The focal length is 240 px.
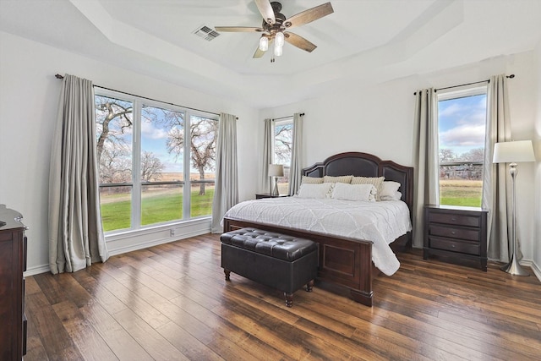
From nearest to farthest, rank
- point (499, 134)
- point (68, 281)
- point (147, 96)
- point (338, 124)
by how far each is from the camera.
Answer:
point (68, 281) < point (499, 134) < point (147, 96) < point (338, 124)

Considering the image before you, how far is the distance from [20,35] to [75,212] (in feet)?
7.14

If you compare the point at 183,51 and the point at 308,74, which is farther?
the point at 308,74

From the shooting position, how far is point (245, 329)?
6.29ft

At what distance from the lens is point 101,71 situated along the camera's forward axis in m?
3.55

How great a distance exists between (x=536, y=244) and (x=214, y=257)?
422cm

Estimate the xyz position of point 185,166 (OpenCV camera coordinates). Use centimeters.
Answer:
(-164, -26, 474)

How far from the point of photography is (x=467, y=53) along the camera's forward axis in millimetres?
3264

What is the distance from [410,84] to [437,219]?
7.43 feet

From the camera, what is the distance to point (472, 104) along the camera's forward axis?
3.70 m

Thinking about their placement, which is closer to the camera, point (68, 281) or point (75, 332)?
point (75, 332)

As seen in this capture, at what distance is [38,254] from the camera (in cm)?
304

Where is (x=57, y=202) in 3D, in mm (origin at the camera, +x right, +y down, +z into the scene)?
(-2637, 273, 3037)

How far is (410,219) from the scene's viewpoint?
390 centimetres

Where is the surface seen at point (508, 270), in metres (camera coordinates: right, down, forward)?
(2.93, 1.10, 3.02)

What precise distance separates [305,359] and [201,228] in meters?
3.74

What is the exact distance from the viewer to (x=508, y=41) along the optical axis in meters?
2.99

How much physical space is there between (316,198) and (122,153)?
320 cm

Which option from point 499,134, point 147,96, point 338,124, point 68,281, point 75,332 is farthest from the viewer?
point 338,124

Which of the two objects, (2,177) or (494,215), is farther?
(494,215)

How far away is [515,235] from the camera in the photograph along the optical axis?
3.12 metres

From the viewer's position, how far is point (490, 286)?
8.71ft

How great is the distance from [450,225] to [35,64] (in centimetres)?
569
